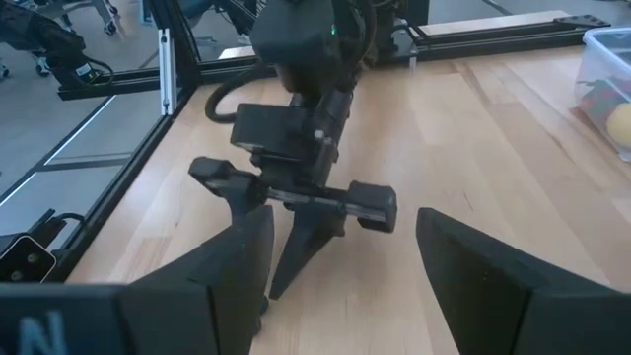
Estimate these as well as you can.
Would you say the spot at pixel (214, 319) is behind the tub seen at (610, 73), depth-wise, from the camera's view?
No.
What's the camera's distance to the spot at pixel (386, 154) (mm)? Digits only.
384
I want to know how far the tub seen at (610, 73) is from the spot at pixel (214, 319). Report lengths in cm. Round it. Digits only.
44
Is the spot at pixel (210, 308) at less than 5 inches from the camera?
Yes.
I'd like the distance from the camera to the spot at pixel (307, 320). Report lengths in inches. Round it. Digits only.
10
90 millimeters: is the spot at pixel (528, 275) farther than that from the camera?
No.
